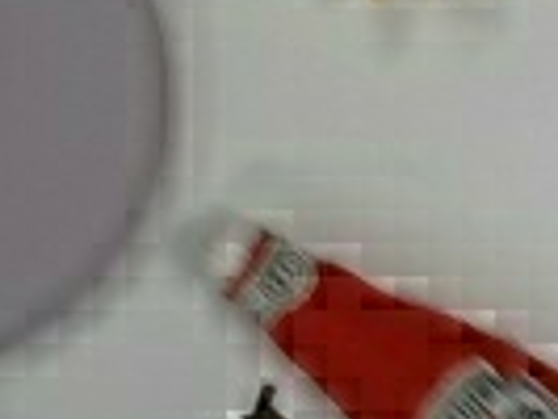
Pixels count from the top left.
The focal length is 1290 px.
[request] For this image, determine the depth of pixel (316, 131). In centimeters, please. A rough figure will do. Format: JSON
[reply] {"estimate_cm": 57}
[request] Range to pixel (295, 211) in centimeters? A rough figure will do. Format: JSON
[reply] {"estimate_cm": 57}
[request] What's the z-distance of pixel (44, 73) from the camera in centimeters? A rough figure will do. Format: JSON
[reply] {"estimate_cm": 54}
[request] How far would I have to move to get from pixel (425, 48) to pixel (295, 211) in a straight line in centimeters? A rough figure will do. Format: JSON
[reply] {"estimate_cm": 9}
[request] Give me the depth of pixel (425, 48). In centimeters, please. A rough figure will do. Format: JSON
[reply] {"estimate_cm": 58}
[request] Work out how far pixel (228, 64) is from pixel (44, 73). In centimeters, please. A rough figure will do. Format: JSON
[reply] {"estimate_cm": 8}
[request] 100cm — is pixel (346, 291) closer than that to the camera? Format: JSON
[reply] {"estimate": true}
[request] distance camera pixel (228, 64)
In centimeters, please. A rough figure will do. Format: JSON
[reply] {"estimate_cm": 58}
